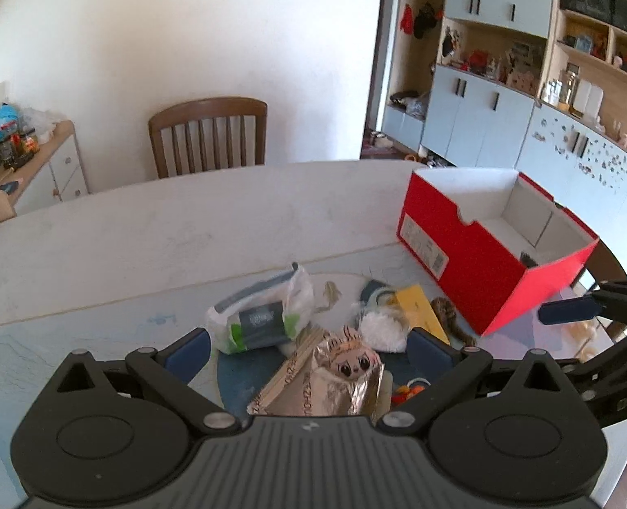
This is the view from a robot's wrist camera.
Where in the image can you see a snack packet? (333, 377)
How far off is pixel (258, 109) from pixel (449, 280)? 967 mm
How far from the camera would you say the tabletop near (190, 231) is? 419 mm
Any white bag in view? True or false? true
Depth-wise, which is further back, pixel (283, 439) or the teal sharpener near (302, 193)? This image doesn't seem to have a teal sharpener in it.
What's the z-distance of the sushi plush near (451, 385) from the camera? I'd need a view that shows the sushi plush, and this one doesn't.
